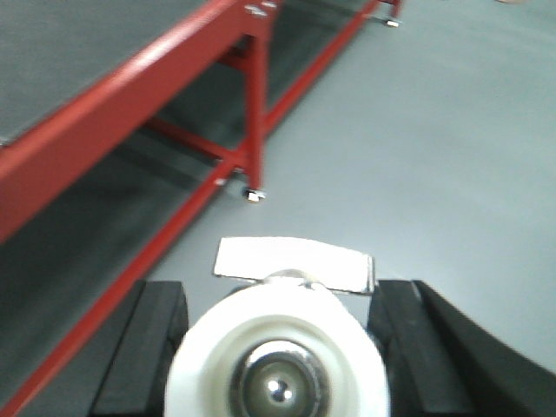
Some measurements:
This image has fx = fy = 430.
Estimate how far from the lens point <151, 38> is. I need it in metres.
0.69

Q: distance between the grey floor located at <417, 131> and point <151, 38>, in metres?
1.28

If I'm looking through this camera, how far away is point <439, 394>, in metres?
0.09

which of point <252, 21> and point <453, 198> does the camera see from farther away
point <453, 198>

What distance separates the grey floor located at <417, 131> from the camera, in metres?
1.72

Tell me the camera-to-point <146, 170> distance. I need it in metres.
1.52

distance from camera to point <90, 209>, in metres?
1.41

